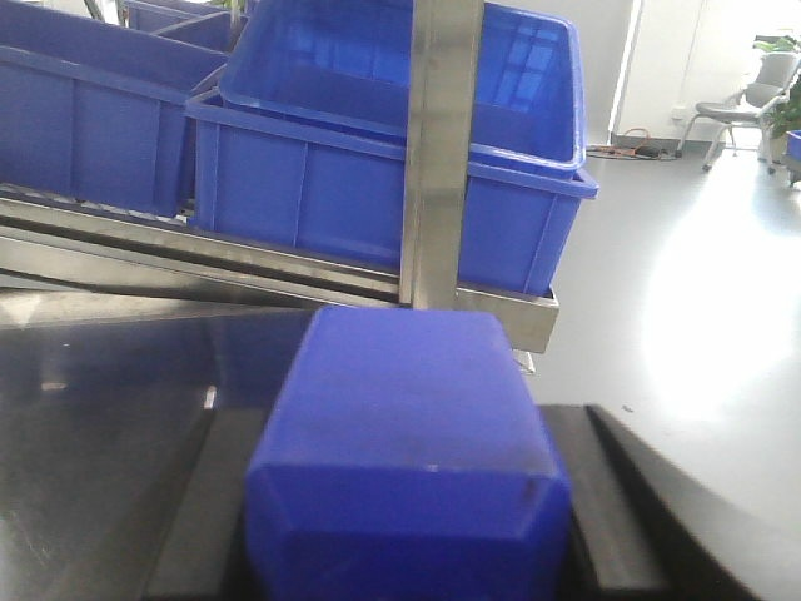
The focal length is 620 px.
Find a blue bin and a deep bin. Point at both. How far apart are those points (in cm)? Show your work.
Blue bin: at (407, 478), depth ~ 7.4 cm
Deep bin: at (293, 184), depth ~ 70.6 cm
Gap across the image ~ 17.8 cm
Depth gap = 70.6 - 7.4 = 63.2 cm
Straight-line distance = sqrt(gap across the image**2 + depth gap**2) = sqrt(17.8**2 + 63.2**2) = 65.7 cm
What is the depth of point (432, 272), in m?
0.70
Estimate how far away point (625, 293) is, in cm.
229.3
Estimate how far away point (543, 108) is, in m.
1.01
